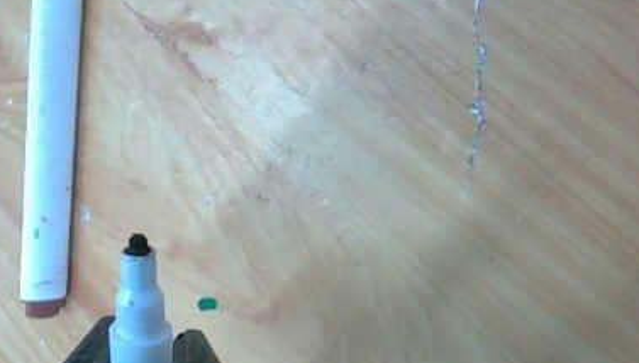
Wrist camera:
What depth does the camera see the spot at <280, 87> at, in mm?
167

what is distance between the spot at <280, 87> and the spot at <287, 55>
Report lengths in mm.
7

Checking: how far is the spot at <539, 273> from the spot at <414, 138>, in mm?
36

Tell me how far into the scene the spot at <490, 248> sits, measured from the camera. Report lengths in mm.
155

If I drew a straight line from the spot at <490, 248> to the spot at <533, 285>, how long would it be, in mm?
11

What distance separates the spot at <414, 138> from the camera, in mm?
157

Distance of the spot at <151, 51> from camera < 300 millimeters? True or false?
true

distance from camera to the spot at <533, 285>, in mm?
152

